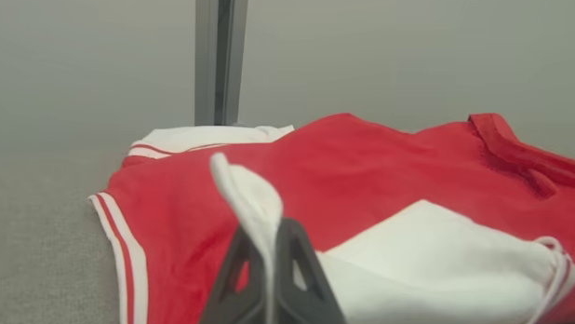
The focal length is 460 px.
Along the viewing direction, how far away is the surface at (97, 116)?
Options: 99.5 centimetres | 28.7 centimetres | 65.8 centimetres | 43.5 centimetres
65.8 centimetres
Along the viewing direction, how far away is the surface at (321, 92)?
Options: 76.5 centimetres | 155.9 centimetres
76.5 centimetres
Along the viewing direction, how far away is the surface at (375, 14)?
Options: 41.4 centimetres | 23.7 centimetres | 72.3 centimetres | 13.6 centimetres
72.3 centimetres
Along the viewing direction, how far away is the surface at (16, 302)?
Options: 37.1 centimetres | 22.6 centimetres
22.6 centimetres
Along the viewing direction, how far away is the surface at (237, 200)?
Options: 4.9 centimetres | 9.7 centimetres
9.7 centimetres
